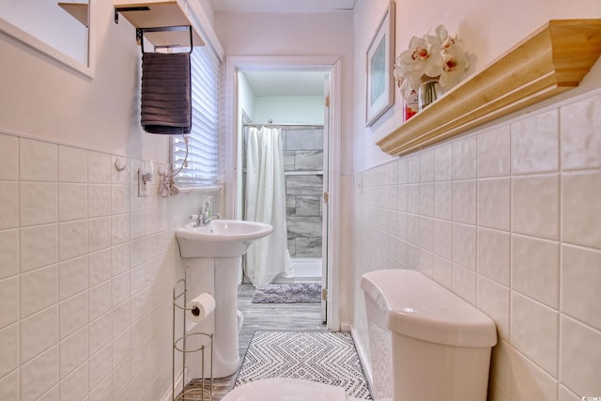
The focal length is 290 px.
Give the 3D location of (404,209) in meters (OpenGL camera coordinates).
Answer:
(0.41, -0.04, -1.16)

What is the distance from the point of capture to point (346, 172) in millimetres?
2305

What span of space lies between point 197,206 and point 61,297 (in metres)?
1.08

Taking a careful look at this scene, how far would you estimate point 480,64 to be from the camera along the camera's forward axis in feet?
2.30

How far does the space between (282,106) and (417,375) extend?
382 cm

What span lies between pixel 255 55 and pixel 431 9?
1621 mm

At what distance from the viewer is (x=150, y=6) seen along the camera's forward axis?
1.07m

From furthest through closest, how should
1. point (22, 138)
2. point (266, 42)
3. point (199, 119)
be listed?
point (266, 42)
point (199, 119)
point (22, 138)

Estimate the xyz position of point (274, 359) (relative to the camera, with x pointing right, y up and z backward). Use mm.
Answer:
(-169, -1038, -1894)

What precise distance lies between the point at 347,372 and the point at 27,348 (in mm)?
1591

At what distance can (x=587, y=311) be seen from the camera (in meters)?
0.42

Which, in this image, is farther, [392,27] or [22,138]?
[392,27]

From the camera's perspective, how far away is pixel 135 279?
1186 mm

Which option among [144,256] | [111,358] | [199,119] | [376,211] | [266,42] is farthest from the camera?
[266,42]

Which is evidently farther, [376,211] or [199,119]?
[199,119]

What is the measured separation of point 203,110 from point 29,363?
1.56 meters

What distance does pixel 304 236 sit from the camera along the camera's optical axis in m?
3.93

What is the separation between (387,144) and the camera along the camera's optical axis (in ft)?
3.78

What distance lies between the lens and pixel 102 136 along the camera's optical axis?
3.22 ft

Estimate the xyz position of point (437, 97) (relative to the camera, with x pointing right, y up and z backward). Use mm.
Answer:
(387, 293, -820)

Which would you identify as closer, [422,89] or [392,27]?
[422,89]

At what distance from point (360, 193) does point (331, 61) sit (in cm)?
111

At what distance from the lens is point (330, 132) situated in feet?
7.64
